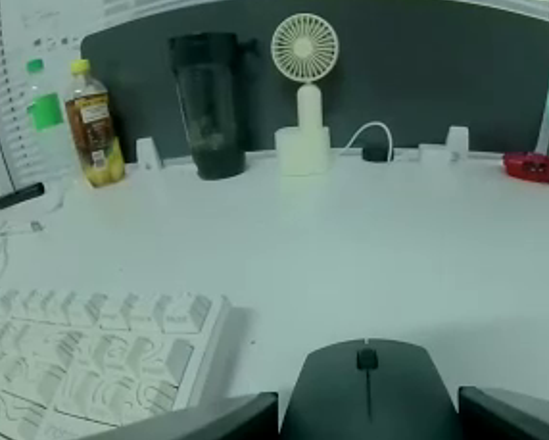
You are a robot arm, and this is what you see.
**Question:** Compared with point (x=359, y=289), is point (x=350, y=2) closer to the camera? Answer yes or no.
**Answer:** no

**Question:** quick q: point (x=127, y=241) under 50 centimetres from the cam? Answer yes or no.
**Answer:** yes

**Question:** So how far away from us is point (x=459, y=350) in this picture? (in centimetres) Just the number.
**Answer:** 12

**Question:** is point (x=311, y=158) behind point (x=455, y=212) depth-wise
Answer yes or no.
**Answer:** yes

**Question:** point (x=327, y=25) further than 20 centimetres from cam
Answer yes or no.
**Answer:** yes

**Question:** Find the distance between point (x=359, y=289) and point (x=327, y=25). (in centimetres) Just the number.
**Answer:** 34

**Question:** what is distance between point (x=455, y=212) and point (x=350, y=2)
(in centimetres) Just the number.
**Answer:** 33

